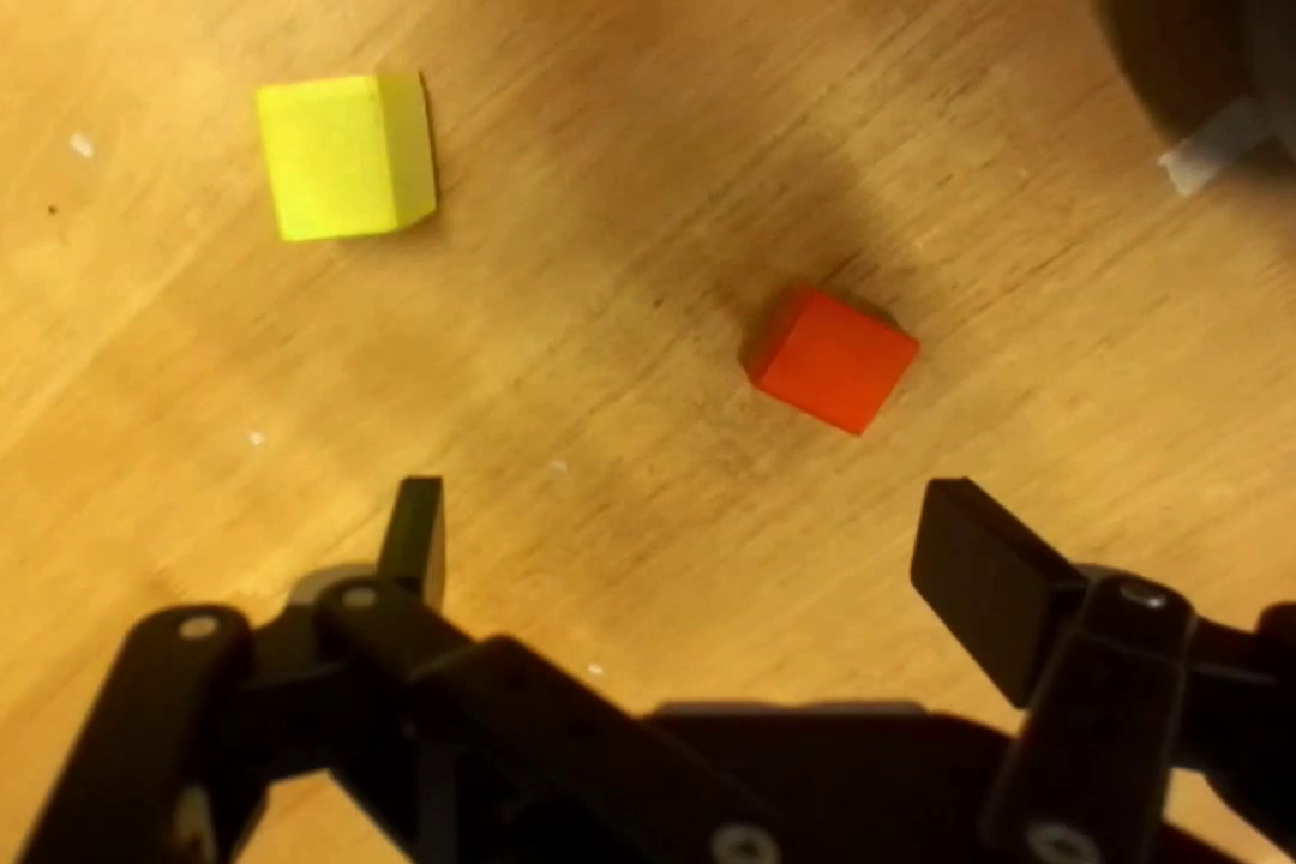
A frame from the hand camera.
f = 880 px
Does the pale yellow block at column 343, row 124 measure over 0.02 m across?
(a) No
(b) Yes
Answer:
b
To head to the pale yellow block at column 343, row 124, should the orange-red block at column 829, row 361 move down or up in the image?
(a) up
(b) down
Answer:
a
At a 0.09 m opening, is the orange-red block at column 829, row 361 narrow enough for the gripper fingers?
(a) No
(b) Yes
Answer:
b
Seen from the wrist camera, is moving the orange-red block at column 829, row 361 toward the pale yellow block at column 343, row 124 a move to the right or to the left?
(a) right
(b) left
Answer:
b
